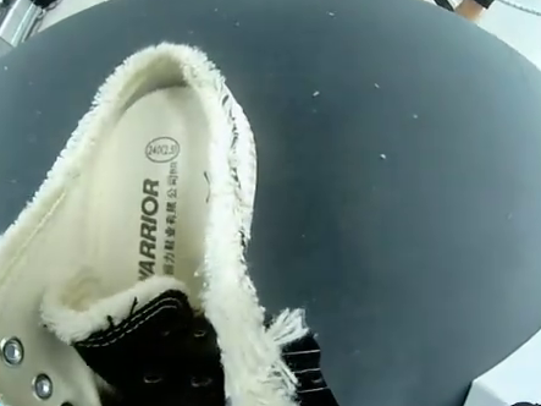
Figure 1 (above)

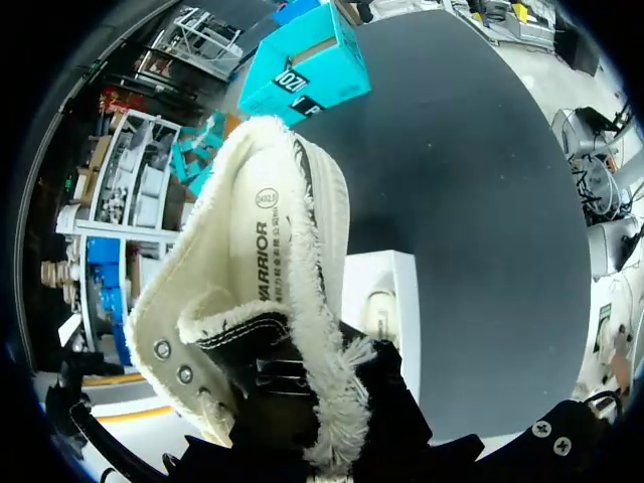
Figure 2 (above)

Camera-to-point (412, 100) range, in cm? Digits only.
33.9

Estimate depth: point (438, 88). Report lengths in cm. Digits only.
30.6

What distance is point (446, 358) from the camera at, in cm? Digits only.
28.1

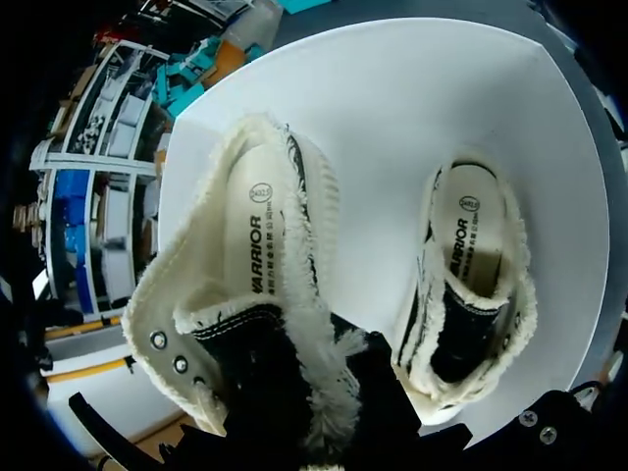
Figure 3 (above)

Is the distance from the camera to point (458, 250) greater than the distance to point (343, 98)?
nope

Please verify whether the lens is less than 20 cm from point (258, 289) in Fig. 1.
yep

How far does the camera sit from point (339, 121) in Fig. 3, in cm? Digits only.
19.3

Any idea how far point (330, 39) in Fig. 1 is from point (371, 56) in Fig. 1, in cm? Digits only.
3.1

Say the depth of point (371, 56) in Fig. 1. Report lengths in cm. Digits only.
14.8

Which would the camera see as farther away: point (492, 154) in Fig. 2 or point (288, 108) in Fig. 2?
point (288, 108) in Fig. 2

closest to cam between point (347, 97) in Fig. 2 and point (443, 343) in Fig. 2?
point (443, 343) in Fig. 2

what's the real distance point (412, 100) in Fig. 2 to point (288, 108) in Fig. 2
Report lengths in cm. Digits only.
28.9

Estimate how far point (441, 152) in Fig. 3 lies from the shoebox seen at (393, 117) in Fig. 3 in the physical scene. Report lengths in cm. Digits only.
6.1

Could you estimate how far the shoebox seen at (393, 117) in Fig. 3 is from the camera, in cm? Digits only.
18.0

